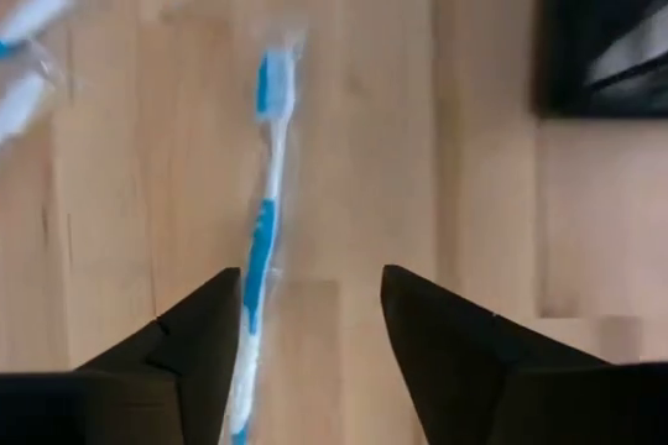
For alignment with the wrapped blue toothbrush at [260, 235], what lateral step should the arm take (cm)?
2.0 left
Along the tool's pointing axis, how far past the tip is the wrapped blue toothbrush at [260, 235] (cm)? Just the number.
7.8
